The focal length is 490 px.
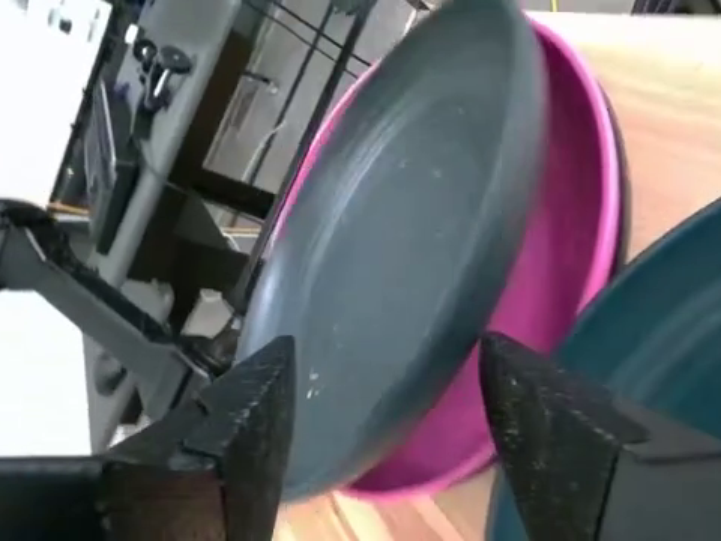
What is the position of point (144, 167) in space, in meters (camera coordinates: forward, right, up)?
(0.684, -0.309, 0.147)

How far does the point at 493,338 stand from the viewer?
0.334 ft

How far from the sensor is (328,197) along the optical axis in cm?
24.7

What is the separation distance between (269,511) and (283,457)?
0.034ft

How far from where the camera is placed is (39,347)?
2.741 m

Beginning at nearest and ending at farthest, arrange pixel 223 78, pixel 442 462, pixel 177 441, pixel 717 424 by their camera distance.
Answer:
pixel 177 441, pixel 717 424, pixel 442 462, pixel 223 78

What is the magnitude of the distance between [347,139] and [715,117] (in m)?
0.146

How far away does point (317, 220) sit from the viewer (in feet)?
0.821

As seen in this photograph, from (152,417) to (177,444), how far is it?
37.8cm

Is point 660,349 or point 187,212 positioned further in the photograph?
point 187,212

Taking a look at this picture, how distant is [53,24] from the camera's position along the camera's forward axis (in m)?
2.390

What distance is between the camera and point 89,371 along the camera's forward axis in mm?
937

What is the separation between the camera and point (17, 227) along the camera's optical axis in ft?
1.480

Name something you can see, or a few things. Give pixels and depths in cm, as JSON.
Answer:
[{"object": "magenta plate", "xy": [559, 256], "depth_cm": 15.5}]

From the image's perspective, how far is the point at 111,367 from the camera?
79.3cm

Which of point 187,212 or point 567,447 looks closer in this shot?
point 567,447

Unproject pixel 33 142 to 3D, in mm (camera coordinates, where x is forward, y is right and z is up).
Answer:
(2572, -1786, 702)
